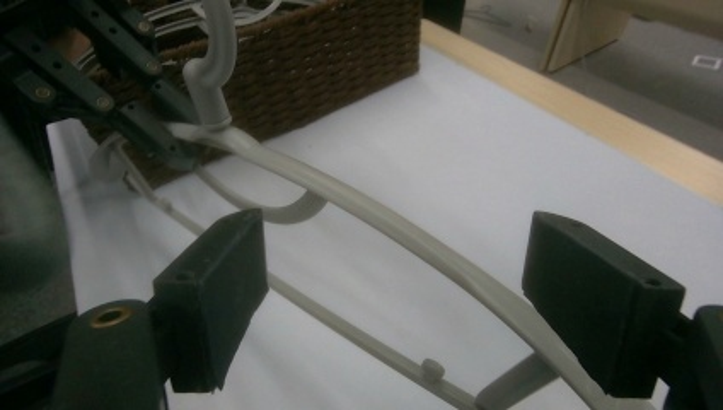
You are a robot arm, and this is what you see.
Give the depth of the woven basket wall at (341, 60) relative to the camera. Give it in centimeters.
The woven basket wall at (341, 60) appears at a camera distance of 41.0 cm.
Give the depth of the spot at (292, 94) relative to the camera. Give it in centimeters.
The spot at (292, 94) appears at a camera distance of 39.8 cm.
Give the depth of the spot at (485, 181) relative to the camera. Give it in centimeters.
The spot at (485, 181) appears at a camera distance of 35.6 cm.
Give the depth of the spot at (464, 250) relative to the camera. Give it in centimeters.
The spot at (464, 250) appears at a camera distance of 30.5 cm.
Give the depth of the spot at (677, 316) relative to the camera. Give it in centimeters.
The spot at (677, 316) appears at a camera distance of 6.7 cm.
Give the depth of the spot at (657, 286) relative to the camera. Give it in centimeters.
The spot at (657, 286) appears at a camera distance of 6.6 cm.
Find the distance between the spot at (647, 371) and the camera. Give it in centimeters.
In camera coordinates, the spot at (647, 371) has a depth of 7.0 cm.
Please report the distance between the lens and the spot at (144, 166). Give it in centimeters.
The spot at (144, 166) lies at roughly 35.3 cm from the camera.
